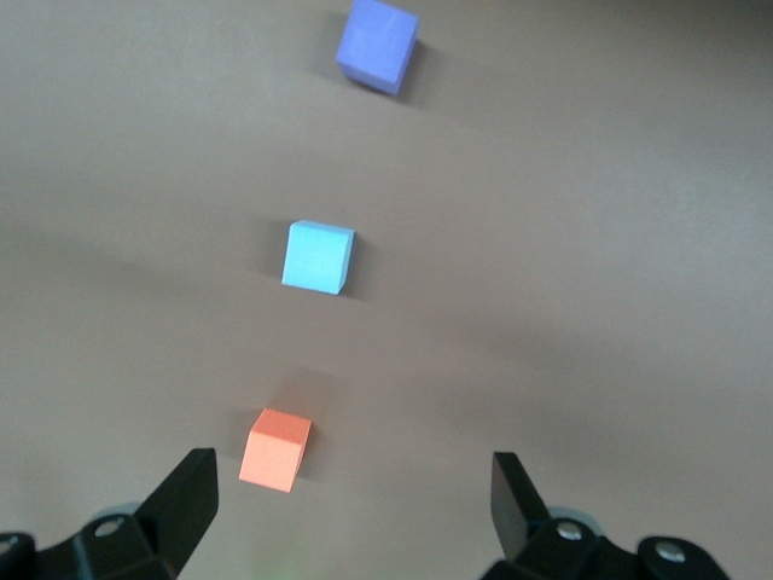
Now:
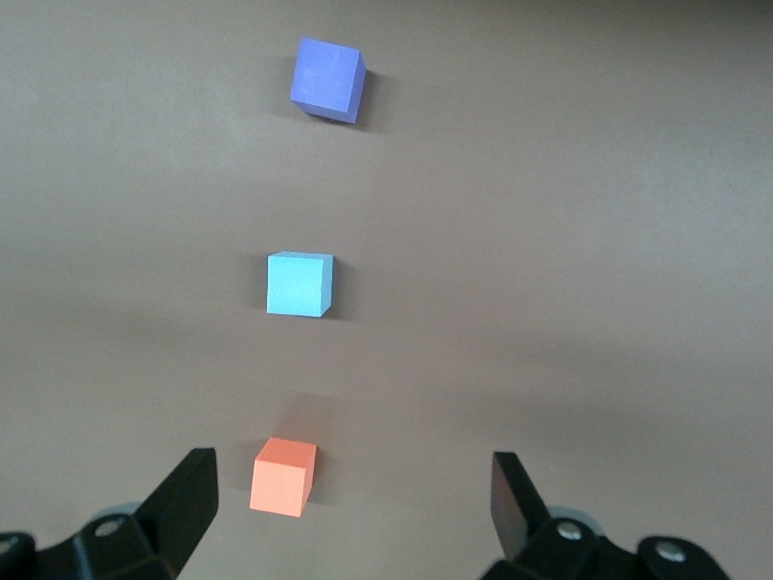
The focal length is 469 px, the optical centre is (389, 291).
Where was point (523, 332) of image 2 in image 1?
[536, 333]
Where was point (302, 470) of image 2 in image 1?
[296, 446]
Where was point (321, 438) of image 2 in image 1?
[317, 414]
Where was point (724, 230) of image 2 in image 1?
[747, 255]
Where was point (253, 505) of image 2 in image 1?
[242, 476]
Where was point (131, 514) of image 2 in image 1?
on the gripper
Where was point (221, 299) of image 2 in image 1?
[231, 261]
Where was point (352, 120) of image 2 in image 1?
[394, 91]
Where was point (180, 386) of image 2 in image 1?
[176, 346]
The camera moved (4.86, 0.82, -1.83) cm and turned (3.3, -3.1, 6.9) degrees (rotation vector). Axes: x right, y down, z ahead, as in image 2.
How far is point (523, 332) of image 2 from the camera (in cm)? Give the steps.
In image 1: (536, 333)
Lens distortion: small
Corrected for the turn = (536, 333) rotated by (-3.3, 3.1, -6.9) degrees = (571, 341)
Parallax in x = 571 - 523 = 48 px
Pixels from centre = 571 - 389 = 182 px
Depth = (focal length * move right - pixels from centre * move ahead) / parallax = (469 * 4.86 - 182 * (-1.83)) / 48 = (2279.34 - (-333.06)) / 48 = 2612.4 / 48 = 54.4 cm
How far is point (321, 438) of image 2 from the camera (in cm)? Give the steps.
In image 1: (317, 414)
Lens distortion: small
Corrected for the turn = (317, 414) rotated by (-3.3, 3.1, -6.9) degrees = (359, 449)
Parallax in x = 359 - 321 = 38 px
Pixels from centre = 359 - 389 = -30 px
Depth = (focal length * move right - pixels from centre * move ahead) / parallax = (469 * 4.86 - (-30) * (-1.83)) / 38 = (2279.34 - 54.9) / 38 = 2224.44 / 38 = 58.5 cm
